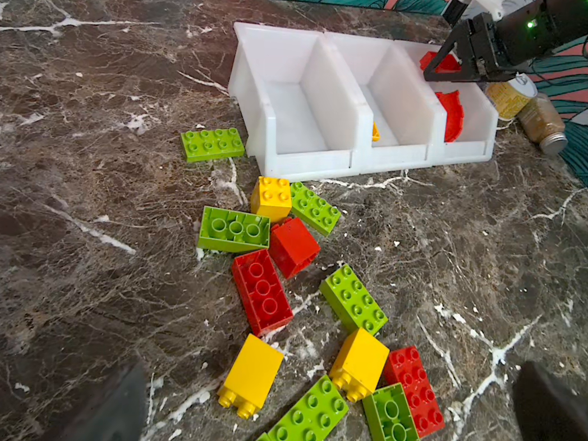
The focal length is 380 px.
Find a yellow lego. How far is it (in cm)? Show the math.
Pixel: (244, 392)
Opposite edges: (232, 368), (270, 388)
Apparent size = √((270 - 232)² + (388 - 368)²) = 43 px
Actual size ≈ 3.2 cm
Depth = focal length · actual size / apparent size = 380 · 3.2 / 43 = 28.3 cm
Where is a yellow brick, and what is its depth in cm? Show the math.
Pixel: (270, 200)
Opposite edges: (251, 196), (291, 202)
Apparent size = √((291 - 251)² + (202 - 196)²) = 40 px
Actual size ≈ 4.0 cm
Depth = focal length · actual size / apparent size = 380 · 4.0 / 40 = 38.0 cm
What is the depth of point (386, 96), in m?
0.565
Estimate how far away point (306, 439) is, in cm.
28.6
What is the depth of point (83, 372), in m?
0.269
